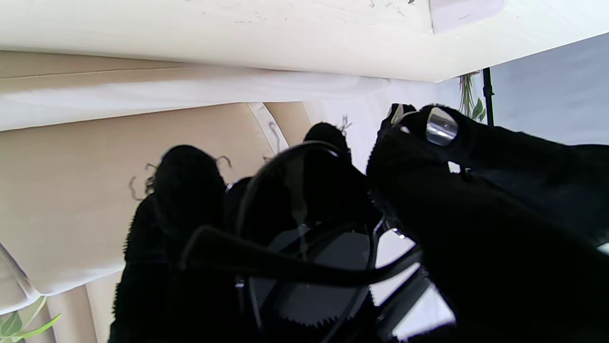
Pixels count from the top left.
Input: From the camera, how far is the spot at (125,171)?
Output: Approximately 36.5 cm
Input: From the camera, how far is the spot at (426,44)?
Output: Approximately 49.7 cm
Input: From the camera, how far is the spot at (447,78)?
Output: Approximately 79.9 cm
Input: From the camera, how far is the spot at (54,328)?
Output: Approximately 30.7 cm
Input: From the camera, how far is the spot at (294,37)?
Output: Approximately 40.0 cm
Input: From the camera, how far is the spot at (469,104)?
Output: Approximately 88.0 cm
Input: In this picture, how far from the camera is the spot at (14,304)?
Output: Approximately 29.1 cm
